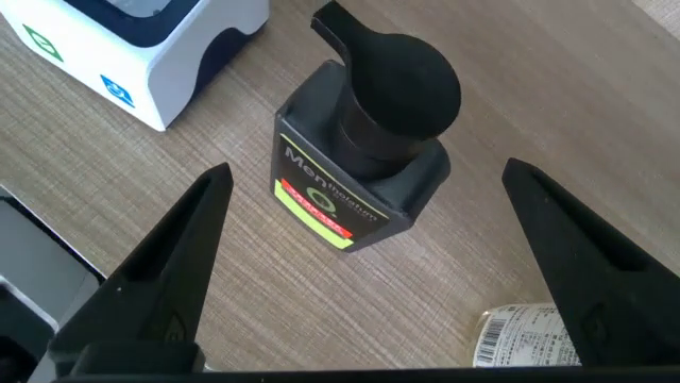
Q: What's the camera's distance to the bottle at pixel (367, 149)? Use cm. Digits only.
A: 9.6
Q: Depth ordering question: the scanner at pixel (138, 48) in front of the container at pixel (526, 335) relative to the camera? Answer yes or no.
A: Yes.
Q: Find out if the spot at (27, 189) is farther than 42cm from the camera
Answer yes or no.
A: No.
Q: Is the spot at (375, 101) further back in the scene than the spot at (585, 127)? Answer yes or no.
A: No.
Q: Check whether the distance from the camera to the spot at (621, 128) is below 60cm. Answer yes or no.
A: Yes.
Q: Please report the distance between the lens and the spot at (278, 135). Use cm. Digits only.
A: 12.1
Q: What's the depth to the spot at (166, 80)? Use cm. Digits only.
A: 16.9
